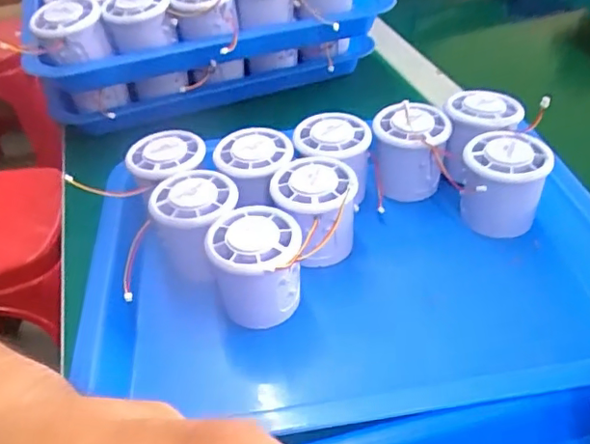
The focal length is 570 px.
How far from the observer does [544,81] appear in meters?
1.346

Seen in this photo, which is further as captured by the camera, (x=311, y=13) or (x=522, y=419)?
(x=311, y=13)

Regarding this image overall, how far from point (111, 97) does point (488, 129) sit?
1.090 ft

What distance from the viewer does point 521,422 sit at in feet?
0.895

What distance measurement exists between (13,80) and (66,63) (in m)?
1.065

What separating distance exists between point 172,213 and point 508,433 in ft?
0.744

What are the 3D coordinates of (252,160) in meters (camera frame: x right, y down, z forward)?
(-0.030, -0.042, 0.392)

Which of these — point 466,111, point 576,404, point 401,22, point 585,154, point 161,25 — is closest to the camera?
point 576,404

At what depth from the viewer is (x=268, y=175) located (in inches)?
15.10

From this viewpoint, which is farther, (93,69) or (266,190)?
(93,69)

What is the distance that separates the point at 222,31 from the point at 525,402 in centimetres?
37.3

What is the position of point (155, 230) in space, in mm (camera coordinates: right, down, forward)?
(-90, 5, 366)

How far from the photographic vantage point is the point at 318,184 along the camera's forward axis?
1.211 feet

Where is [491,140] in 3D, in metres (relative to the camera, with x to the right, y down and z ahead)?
(0.135, -0.056, 0.389)

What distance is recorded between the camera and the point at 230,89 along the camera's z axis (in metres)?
0.547

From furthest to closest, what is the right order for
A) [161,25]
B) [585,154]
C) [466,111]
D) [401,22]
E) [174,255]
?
[585,154], [401,22], [161,25], [466,111], [174,255]

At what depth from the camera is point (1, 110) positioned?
1825mm

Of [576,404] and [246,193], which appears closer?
[576,404]

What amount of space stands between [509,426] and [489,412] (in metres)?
0.011

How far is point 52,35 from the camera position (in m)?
0.447

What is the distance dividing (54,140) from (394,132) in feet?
4.199

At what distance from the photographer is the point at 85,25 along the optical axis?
44.5 cm

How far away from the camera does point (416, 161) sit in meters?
0.411
